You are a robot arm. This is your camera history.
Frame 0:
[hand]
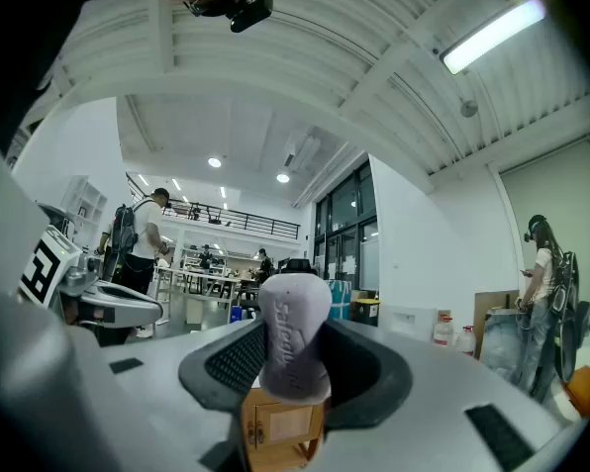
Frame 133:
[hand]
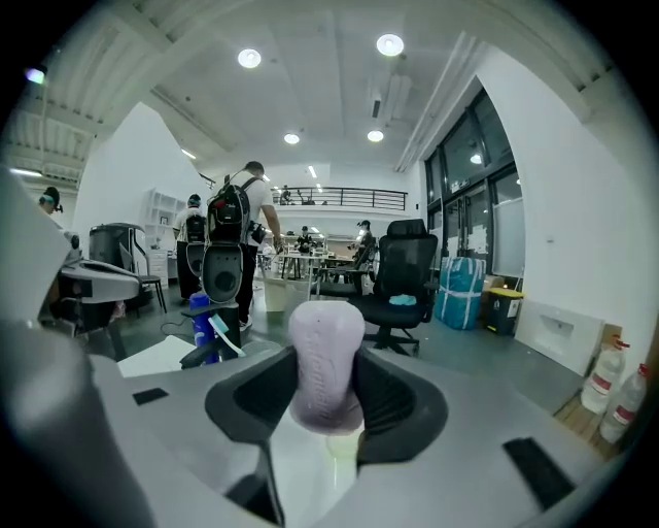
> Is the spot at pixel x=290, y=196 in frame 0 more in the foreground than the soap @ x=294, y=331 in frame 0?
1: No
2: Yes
1
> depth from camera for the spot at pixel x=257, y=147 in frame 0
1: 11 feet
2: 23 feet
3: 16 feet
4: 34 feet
3
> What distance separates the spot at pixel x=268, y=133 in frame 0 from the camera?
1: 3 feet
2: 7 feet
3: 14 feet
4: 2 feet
3
